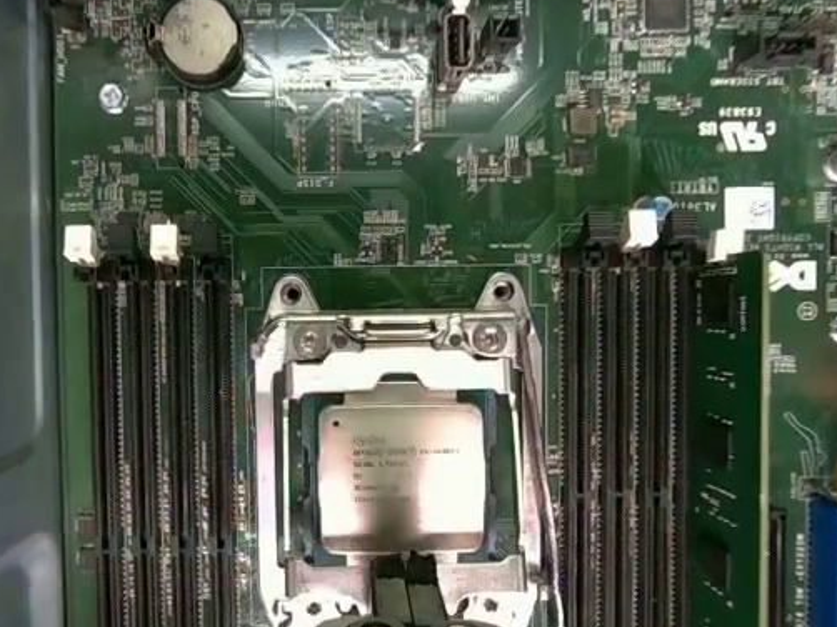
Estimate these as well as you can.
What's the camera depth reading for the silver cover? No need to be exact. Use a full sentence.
In this image, the depth of the silver cover is roughly 17 cm.
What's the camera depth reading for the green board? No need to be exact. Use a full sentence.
In this image, the depth of the green board is roughly 17 cm.
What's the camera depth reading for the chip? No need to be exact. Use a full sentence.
In this image, the depth of the chip is roughly 17 cm.
